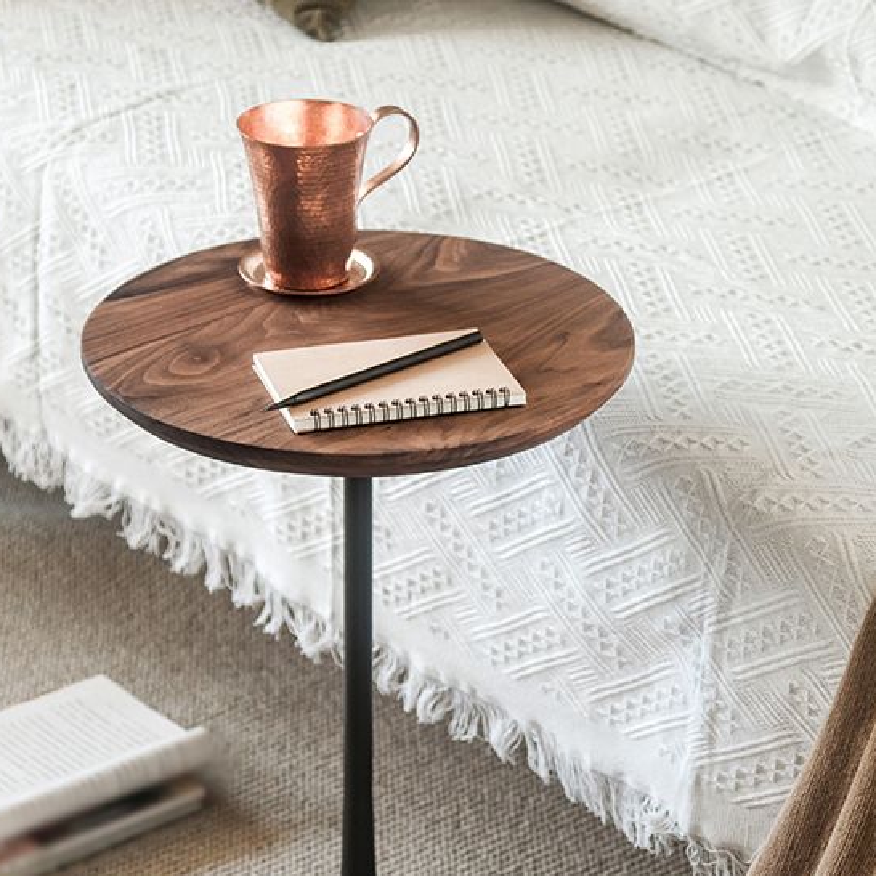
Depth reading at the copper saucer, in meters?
roughly 1.89 metres

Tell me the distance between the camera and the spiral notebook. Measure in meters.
roughly 1.74 metres

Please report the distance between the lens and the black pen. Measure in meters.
roughly 1.75 metres

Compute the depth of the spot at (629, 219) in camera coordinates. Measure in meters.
roughly 2.18 metres

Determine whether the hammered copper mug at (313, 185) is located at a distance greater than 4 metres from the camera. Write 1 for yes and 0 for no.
0

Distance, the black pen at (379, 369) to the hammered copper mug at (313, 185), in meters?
roughly 0.14 metres

